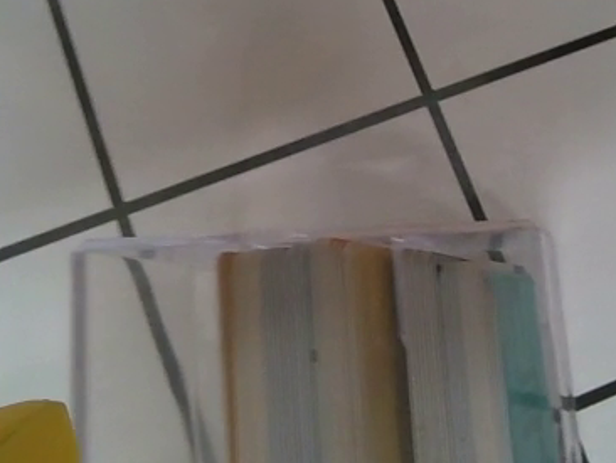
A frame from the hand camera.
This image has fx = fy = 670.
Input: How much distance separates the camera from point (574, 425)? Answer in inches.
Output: From the viewpoint of this photo, point (574, 425) is 7.4 in away.
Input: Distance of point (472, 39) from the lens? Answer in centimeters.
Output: Measured from the camera, point (472, 39) is 20.4 cm away.
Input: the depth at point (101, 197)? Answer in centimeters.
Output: Point (101, 197) appears at a camera distance of 20.3 cm.
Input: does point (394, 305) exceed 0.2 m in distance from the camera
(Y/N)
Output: N
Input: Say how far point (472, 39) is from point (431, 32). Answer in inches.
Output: The distance of point (472, 39) from point (431, 32) is about 0.5 in.
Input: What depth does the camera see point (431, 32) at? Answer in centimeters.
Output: The camera sees point (431, 32) at a depth of 20.5 cm.
